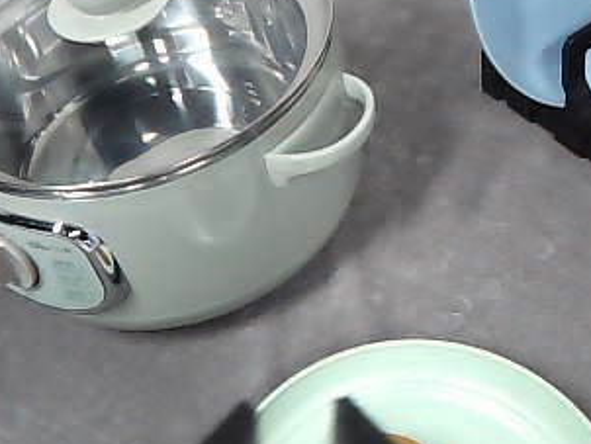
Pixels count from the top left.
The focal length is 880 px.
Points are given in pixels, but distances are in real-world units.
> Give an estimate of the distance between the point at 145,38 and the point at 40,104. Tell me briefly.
0.08 meters
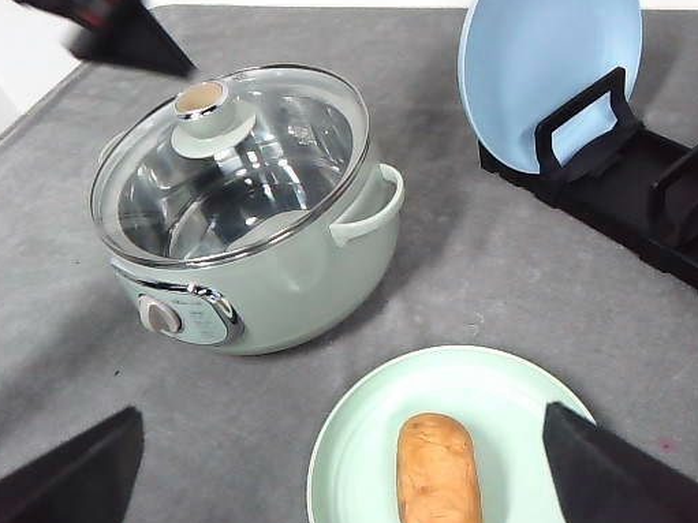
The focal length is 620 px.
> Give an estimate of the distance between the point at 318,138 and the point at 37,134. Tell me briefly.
0.54 meters
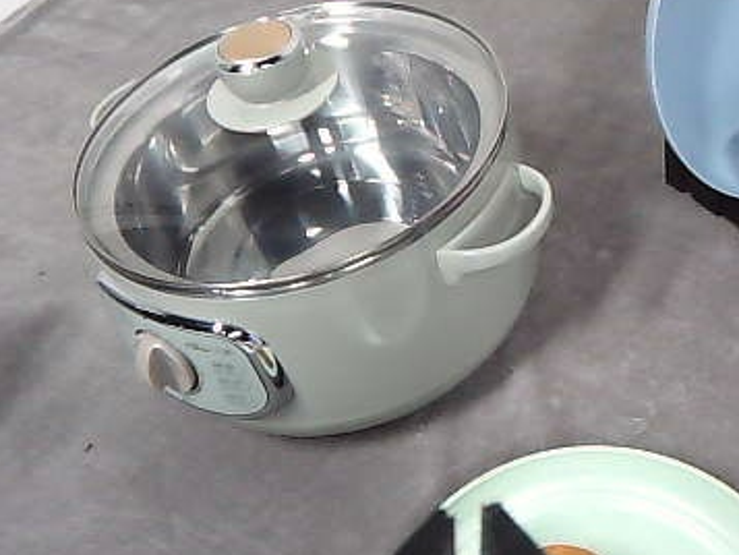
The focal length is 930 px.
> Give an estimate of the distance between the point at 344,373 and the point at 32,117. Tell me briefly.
0.51 meters
